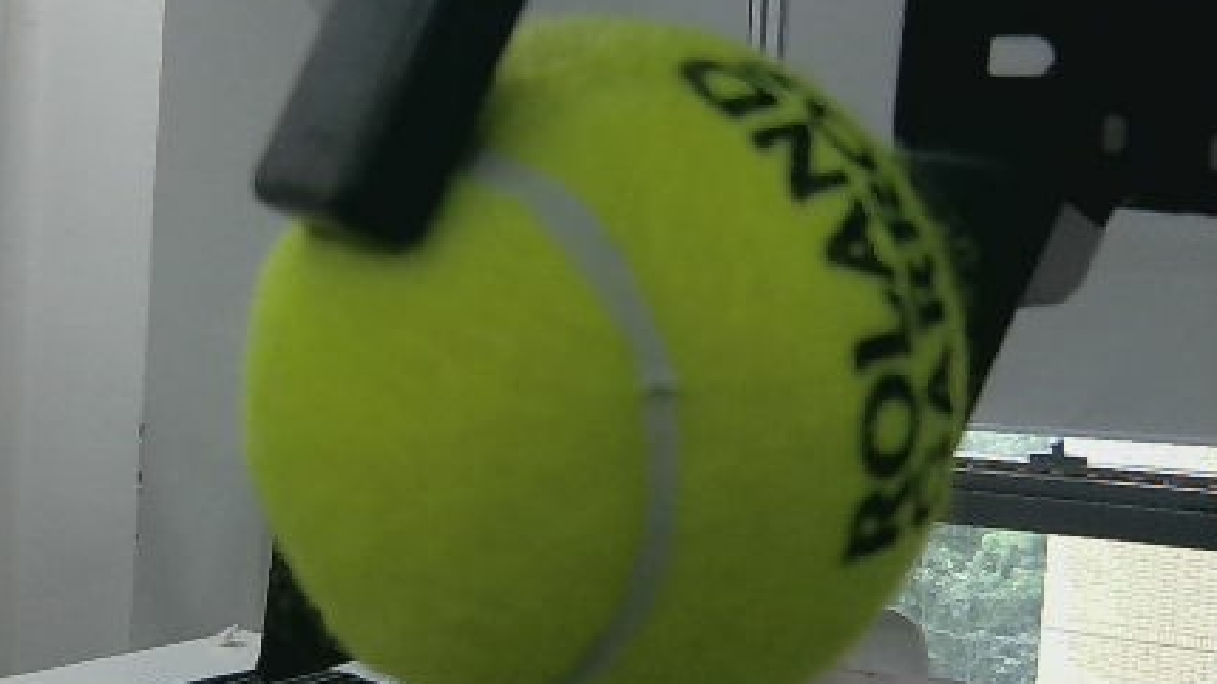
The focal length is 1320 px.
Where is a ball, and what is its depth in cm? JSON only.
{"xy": [605, 452], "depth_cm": 10.5}
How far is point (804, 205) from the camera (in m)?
0.107
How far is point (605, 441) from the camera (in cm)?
10.5
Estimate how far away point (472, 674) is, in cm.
11.7
